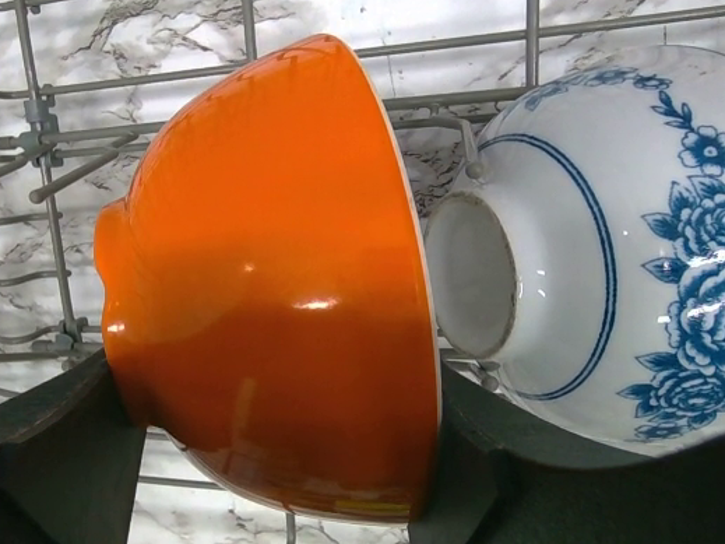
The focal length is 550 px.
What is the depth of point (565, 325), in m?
0.130
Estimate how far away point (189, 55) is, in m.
0.270
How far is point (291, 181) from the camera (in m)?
0.096
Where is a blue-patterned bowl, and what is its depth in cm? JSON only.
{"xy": [627, 238], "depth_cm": 12.0}
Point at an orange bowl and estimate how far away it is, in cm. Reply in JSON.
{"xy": [278, 280], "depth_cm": 9.5}
